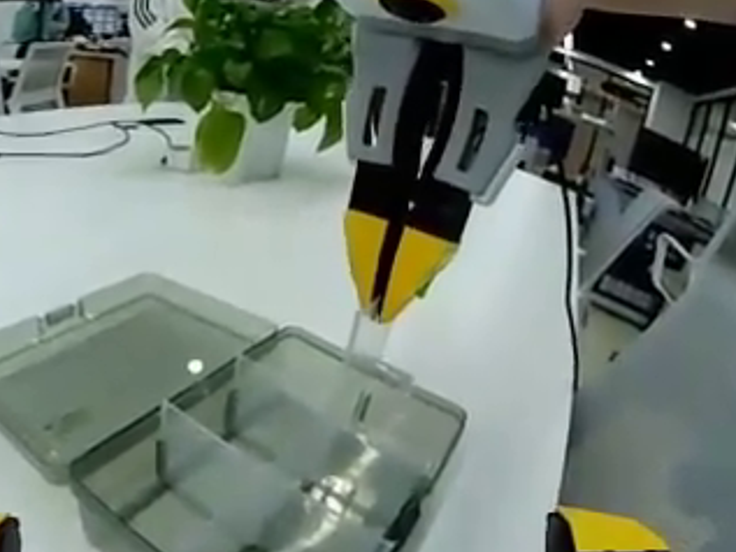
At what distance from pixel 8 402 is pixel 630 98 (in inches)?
250.16

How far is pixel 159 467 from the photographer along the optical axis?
200 millimetres

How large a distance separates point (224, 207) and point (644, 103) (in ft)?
19.95

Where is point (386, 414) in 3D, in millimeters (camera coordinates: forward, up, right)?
(263, -76, 12)

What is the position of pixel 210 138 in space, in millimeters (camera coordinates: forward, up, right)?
(617, 189, -207)

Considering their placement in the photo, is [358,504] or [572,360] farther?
[572,360]

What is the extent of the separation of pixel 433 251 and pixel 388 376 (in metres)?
0.09

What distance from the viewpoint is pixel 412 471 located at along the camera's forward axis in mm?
206

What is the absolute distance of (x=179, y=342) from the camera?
27.2 cm

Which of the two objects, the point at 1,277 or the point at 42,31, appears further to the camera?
the point at 42,31

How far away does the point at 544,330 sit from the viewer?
49.5 cm

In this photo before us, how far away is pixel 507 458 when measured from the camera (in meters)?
0.29

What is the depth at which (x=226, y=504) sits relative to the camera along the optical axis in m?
0.20

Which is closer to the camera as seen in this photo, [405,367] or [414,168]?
[414,168]

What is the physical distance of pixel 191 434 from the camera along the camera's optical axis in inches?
7.24

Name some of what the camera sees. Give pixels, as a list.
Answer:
- box (268,485)
- small clear divider (368,335)

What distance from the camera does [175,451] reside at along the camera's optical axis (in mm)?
195

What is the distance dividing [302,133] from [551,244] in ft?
2.22
